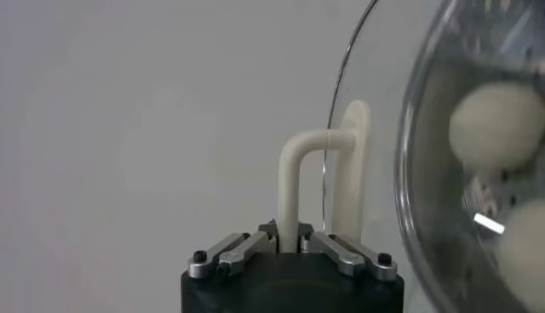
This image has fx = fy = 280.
### Less than 100 cm between the lens and the surface at column 114, row 108? Write 1 for yes and 0 for no.
1

### Give me the range from the camera to the surface at column 307, row 105. I need it in centimetres. Leave out the unit.
48

### I'd like the distance from the camera to the surface at column 272, row 190. I need it in centimetres. Leave out the unit.
53

### How far from the camera would you say the surface at column 102, row 76 is? I need it in centimetres. Leave out the unit.
50

### What's the length of the vector from the surface at column 114, row 108 to the surface at column 272, row 190? I need it in centimetres. Leave out the unit.
33

### What's the distance to the surface at column 221, row 72 from the camera position? I need it in centimetres. Leave out the unit.
48

### What distance is the surface at column 129, row 166 from the camera at? I need it in centimetres. Leave out the unit.
54

### distance the surface at column 221, row 72 and the surface at column 102, row 76
I need it in centimetres. Leave out the unit.
22

